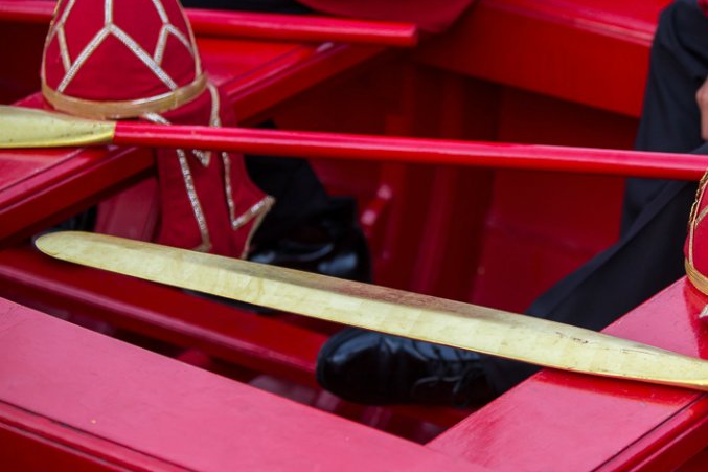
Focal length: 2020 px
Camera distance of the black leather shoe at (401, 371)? 282.9 cm
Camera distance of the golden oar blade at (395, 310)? 227.7 cm
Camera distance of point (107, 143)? 258.5 cm
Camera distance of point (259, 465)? 204.0 cm
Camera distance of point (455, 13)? 322.3 cm
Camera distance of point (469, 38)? 329.8 cm
